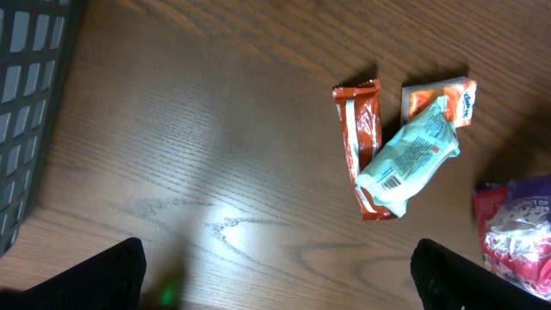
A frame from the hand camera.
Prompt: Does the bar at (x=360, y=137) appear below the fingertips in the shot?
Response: no

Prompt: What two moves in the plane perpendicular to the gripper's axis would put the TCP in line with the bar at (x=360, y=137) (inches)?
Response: 3.7 right, then 1.9 down

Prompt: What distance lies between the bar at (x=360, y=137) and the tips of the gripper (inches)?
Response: 9.7

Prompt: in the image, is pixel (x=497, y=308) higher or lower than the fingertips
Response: lower

